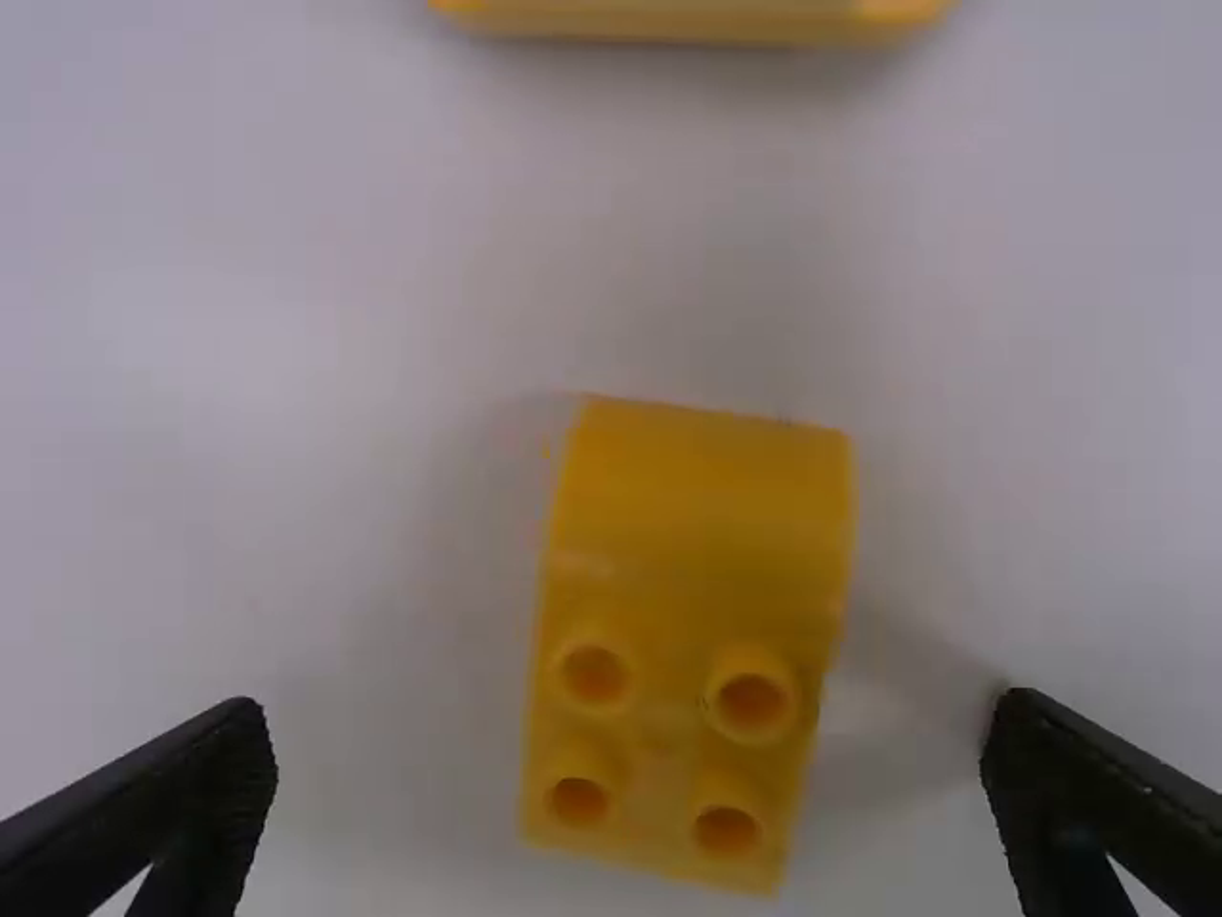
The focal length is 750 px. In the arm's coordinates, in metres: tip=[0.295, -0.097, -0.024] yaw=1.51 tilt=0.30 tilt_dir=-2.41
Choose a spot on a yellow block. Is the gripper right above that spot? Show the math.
Yellow block: at (692, 640)
Where the gripper would land: (631, 736)
Gap right in the image ≈ 0.010 m
Gap up in the image ≈ 0.022 m
Image right, in the arm's axes = (cos(yaw), sin(yaw)) = (cos(1.51), sin(1.51)) = (0.061, 0.998)
Image up, in the arm's axes = (-sin(yaw), cos(yaw)) = (-0.998, 0.061)
Move = gap right × image right + gap up × image up = 0.010 × (0.061, 0.998) + 0.022 × (-0.998, 0.061) = (-0.021, 0.011) m
Target = tip + move = (0.295, -0.097) + (-0.021, 0.011) = (0.274, -0.086) m
Distance to move = √((-0.021)² + 0.011²) = 0.024 m
Lined up (within 0.02 m)? 0.024 ≥ 0.02, so no
